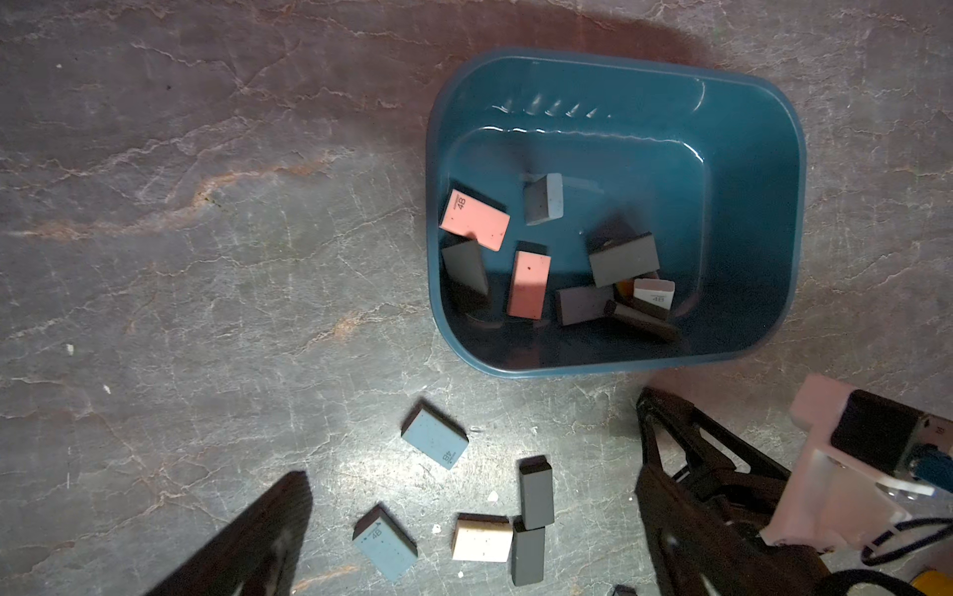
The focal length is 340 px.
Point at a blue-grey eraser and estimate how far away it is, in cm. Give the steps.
Pixel: (432, 433)
Edges: (411, 420), (461, 454)
Size in pixels = √((461 - 411)² + (454 - 420)²) = 60 px
Real size ≈ 4.4 cm
Distance from the camera = focal length · real size / size in pixels = 340 · 4.4 / 60 = 24.9 cm
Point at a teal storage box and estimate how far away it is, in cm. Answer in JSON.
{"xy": [673, 147], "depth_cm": 26.1}
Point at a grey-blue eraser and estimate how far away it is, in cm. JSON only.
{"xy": [544, 193], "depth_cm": 20.6}
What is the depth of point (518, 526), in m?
0.268
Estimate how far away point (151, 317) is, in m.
0.206
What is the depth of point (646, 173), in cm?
26.2
